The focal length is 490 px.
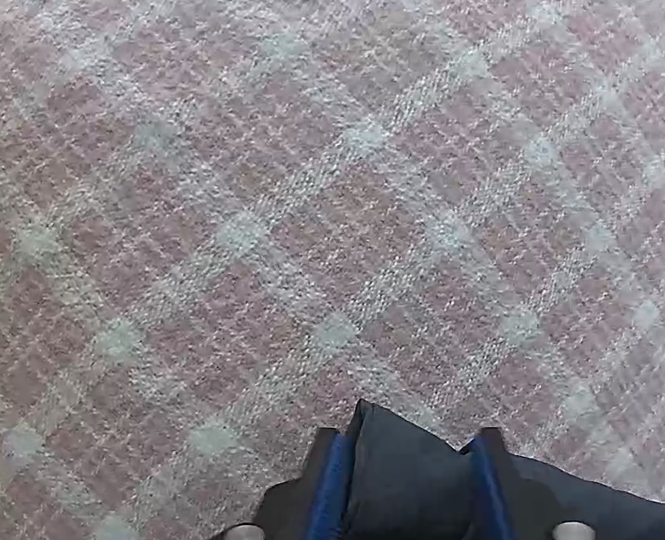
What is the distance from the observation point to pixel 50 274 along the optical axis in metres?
0.120

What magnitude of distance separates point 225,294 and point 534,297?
0.093 m

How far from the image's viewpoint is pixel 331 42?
13.6 cm

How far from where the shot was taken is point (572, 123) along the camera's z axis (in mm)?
150

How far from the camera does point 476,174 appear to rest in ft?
0.470

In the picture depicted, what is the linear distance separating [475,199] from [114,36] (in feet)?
0.394

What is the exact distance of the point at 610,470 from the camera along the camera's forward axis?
0.495 feet

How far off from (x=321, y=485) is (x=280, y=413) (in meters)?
0.038

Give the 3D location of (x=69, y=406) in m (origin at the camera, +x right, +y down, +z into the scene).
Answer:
(-0.074, 0.035, 0.119)

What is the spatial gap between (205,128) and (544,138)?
0.106 meters

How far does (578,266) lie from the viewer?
0.149 metres

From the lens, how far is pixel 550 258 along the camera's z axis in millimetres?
147

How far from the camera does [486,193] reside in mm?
143

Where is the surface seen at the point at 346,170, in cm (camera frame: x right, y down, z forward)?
(0.4, -2.8, 13.6)

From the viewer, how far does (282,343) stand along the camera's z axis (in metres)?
0.131

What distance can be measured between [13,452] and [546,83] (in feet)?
0.672

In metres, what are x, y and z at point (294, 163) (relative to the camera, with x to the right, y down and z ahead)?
(-0.011, -0.029, 0.133)

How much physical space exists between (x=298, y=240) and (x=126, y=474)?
0.267ft
